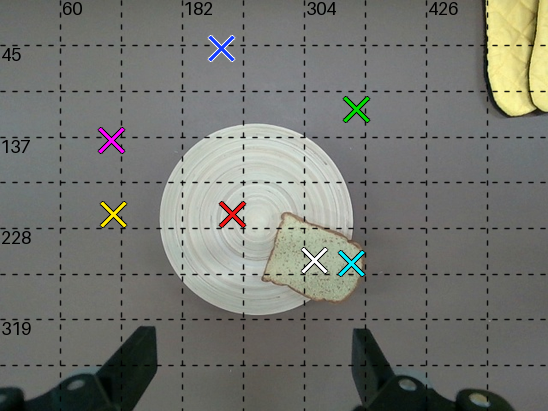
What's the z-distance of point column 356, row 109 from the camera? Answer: ~0.528 metres
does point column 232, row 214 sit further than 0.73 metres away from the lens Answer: no
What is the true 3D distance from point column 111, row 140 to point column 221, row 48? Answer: ~0.230 metres
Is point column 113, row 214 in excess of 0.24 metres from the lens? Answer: yes
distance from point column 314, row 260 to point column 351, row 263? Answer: ~0.055 metres
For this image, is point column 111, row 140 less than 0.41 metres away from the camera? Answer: no
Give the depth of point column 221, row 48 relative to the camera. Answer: ~0.518 metres
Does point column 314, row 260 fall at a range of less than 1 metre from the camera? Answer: yes
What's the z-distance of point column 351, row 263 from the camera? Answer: ~0.494 metres
